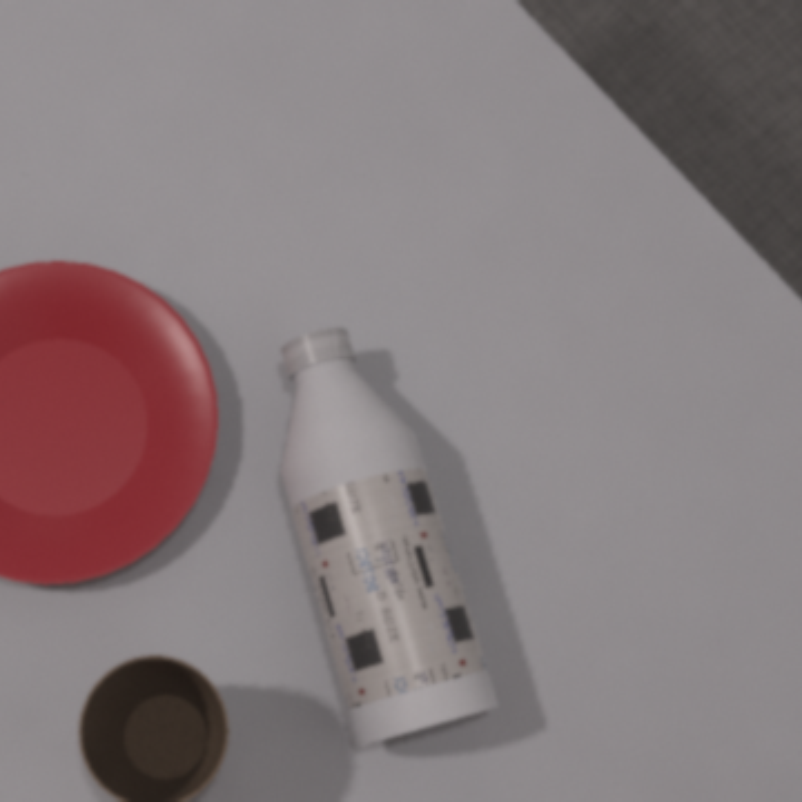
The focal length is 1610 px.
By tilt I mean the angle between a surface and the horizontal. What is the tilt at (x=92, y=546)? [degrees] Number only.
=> 27
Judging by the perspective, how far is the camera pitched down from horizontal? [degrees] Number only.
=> 76
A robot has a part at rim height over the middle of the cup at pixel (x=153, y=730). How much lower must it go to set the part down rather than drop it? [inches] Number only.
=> 3
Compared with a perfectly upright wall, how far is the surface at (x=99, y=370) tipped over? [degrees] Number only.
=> 90
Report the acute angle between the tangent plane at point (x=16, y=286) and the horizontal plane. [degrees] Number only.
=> 27
